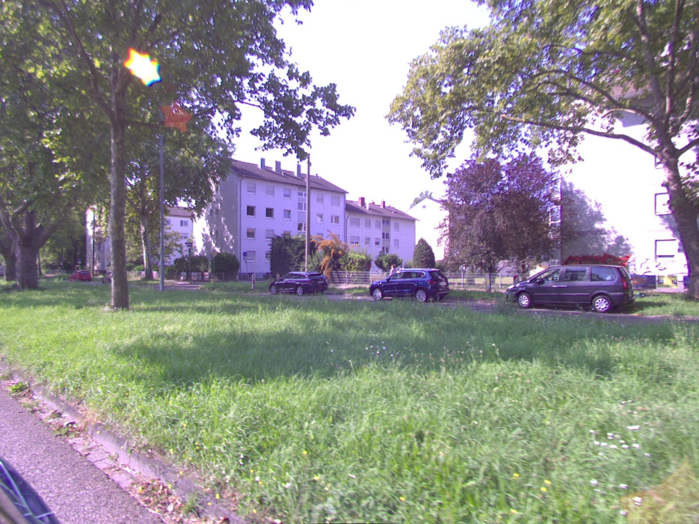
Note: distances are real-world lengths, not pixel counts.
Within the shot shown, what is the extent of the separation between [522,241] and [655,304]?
11653 mm

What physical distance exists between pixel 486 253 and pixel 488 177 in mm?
4750

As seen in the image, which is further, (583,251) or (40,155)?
(583,251)

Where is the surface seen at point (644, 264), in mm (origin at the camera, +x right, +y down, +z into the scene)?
(18075, 141, 26486)

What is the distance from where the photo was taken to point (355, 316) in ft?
27.8

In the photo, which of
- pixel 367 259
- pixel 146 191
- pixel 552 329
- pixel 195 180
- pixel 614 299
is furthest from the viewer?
pixel 146 191

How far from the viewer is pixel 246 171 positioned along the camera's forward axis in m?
55.8

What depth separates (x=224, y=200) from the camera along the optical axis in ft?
181

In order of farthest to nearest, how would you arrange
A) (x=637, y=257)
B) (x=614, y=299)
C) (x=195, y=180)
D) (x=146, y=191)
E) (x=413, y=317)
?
(x=146, y=191), (x=195, y=180), (x=637, y=257), (x=614, y=299), (x=413, y=317)

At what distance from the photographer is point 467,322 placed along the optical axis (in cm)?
776

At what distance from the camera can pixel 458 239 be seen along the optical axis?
29.7 meters

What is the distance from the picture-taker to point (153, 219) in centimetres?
5576

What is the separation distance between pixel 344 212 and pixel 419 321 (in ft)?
193

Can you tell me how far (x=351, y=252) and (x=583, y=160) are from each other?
19542 mm

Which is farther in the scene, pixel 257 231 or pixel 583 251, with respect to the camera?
pixel 257 231

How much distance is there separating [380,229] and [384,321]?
63635mm

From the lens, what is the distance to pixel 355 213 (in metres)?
67.3

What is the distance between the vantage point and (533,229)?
29571mm

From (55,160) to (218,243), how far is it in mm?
40388

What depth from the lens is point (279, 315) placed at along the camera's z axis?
840cm

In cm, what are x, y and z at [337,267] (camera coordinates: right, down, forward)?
(-98, 42, 3773)

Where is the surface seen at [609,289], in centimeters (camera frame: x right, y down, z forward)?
(932, 97, 1553)

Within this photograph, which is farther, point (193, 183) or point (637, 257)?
point (193, 183)
